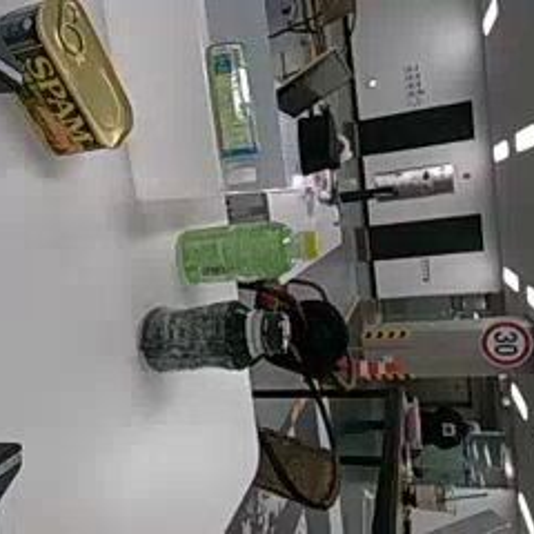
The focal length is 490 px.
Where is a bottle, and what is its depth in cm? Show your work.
Location: (239, 252)
Edges: (178, 255), (318, 249)
Span in pixels = sqrt((318 - 178)**2 + (255 - 249)**2) = 140 px
Physical span ~ 15.3 cm
Distance from the camera = focal length * physical span / span in pixels = 490 * 15.3 / 140 = 53.5 cm
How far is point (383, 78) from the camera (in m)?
8.685
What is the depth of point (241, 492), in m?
0.647
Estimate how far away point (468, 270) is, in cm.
886.0
